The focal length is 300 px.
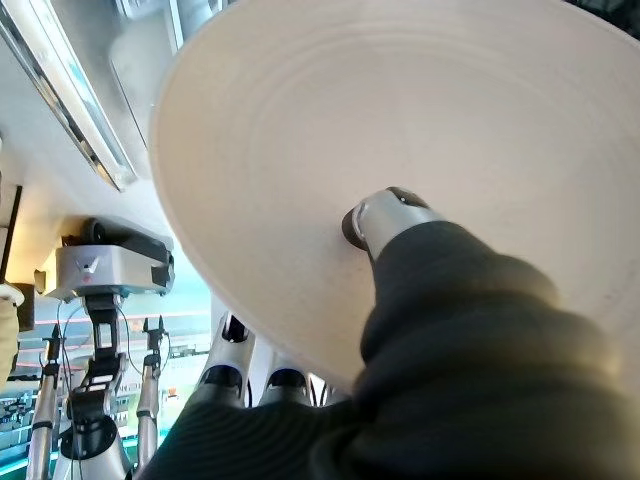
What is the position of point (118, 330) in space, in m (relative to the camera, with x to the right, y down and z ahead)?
(-0.997, 0.450, 1.578)

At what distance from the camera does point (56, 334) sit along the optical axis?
150.6 cm

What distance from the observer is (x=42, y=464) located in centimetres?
123.0

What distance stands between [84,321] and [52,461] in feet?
1.973

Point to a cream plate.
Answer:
(450, 120)

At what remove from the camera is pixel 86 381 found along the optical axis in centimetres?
142.9

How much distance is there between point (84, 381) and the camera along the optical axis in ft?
4.681

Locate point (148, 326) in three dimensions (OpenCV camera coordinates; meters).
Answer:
(-0.884, 0.450, 1.653)

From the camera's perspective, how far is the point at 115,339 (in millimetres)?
1562

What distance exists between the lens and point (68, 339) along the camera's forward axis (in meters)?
1.522

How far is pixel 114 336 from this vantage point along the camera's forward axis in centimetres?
156.4

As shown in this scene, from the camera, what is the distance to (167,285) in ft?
5.800
